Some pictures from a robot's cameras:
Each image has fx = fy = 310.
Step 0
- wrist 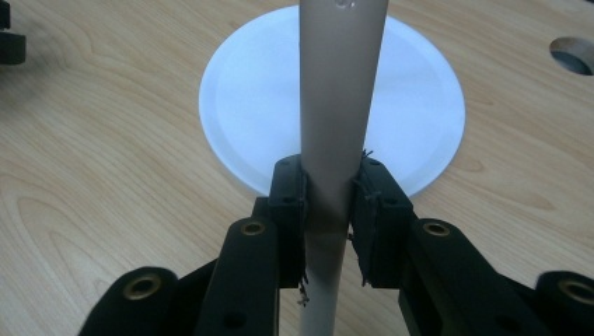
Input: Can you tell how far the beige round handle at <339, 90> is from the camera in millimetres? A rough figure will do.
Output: 69mm
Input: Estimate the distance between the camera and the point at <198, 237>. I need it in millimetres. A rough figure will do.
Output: 201mm
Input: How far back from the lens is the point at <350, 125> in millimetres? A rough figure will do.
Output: 75mm
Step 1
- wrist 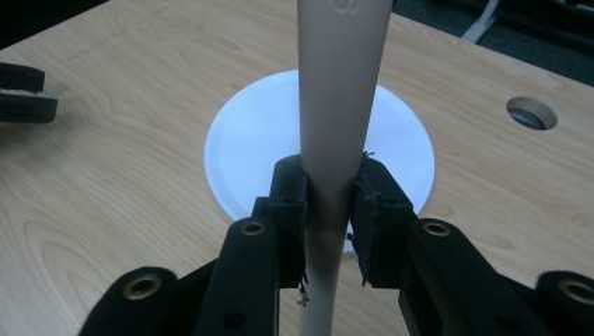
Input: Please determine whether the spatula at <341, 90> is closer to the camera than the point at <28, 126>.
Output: Yes
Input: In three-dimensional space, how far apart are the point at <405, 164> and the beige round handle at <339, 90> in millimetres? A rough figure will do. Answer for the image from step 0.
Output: 162mm
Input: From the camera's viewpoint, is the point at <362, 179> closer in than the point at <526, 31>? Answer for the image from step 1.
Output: Yes
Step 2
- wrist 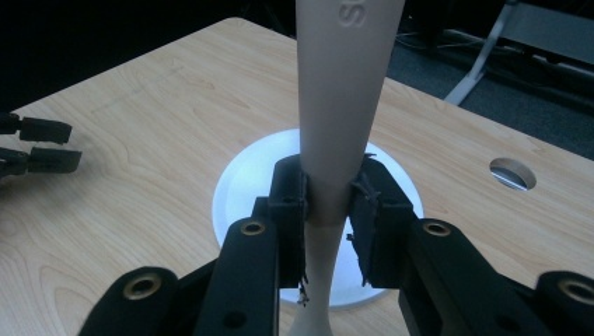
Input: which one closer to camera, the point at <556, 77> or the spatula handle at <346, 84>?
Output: The spatula handle at <346, 84>
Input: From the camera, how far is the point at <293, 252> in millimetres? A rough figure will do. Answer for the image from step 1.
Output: 79mm
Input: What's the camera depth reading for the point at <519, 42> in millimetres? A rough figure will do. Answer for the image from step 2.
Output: 1326mm
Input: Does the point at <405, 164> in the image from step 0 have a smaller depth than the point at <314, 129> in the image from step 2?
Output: No
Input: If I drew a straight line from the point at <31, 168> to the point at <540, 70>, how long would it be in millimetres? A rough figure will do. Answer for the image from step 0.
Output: 426mm
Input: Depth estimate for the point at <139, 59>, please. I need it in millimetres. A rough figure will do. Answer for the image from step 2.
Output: 498mm
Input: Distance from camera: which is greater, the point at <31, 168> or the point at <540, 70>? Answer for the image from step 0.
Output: The point at <540, 70>
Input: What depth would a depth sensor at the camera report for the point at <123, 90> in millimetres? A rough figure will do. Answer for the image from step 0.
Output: 259mm
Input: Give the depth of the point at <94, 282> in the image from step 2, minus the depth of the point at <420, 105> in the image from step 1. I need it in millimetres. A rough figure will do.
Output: -71mm
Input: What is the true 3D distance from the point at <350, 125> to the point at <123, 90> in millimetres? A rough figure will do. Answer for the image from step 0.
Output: 250mm
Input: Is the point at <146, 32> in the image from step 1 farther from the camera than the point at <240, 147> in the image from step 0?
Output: Yes
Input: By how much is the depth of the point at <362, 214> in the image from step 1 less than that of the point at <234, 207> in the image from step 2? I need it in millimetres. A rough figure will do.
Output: 217mm
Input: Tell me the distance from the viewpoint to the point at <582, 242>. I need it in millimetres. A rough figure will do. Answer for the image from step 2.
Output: 298mm
